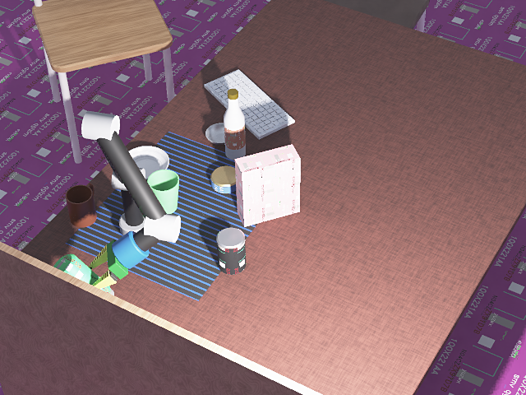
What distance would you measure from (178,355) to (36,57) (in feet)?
7.99

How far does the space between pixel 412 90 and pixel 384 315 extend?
903mm

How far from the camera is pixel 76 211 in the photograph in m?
2.96

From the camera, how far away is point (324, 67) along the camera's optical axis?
348.3cm

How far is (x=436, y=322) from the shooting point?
2752mm

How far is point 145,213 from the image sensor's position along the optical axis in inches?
102.03

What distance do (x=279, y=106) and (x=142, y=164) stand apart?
46.5 cm

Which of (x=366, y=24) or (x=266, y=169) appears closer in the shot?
(x=266, y=169)

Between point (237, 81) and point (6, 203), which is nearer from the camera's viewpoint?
point (237, 81)

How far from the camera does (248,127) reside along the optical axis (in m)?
3.27

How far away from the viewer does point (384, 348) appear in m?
2.70

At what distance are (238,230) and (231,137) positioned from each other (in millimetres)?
388

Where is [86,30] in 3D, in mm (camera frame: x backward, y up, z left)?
(-3942, 602, 634)

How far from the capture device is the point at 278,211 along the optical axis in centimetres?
299.9

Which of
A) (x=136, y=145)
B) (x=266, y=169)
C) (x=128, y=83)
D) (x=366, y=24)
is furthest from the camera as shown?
(x=128, y=83)

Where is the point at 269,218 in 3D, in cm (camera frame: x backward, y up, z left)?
(-300.8, -5.8, -1.9)

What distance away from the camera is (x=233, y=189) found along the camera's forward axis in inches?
121.30
